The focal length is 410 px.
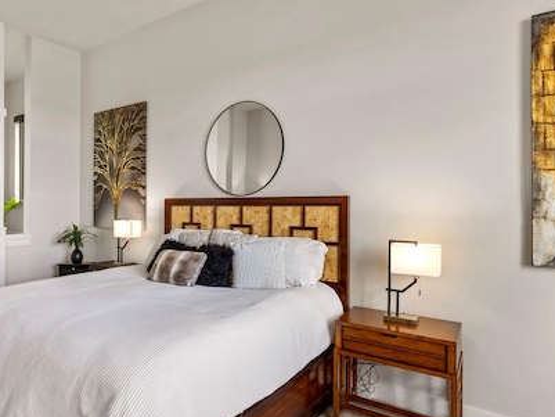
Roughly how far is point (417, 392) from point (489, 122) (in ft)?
5.71

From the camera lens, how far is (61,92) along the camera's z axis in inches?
180

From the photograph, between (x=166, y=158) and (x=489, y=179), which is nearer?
(x=489, y=179)

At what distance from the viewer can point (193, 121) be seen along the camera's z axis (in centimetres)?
382

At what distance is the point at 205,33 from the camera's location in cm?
372

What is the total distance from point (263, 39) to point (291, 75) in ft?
1.46

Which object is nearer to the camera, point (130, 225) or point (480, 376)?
point (480, 376)

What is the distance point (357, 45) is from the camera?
299 centimetres

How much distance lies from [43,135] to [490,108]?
4371 millimetres

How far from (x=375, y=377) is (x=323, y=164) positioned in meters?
1.54

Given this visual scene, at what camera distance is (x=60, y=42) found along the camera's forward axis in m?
4.43

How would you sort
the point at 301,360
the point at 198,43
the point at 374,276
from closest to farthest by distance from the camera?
the point at 301,360 → the point at 374,276 → the point at 198,43

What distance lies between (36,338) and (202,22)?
3138mm

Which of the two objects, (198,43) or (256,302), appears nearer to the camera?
(256,302)

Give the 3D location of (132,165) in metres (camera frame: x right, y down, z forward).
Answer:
(-1.62, -0.48, 4.29)

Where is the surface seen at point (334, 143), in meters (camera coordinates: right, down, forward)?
(0.40, -0.49, 3.10)

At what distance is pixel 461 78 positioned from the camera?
105 inches

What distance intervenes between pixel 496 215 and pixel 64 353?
2.43 metres

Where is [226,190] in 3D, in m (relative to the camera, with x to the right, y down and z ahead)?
(-0.48, -0.17, 3.60)

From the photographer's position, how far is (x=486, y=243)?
8.63ft

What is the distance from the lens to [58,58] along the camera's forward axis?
14.8 feet

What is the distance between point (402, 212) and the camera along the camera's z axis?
2.86m

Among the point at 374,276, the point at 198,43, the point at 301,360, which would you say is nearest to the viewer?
the point at 301,360
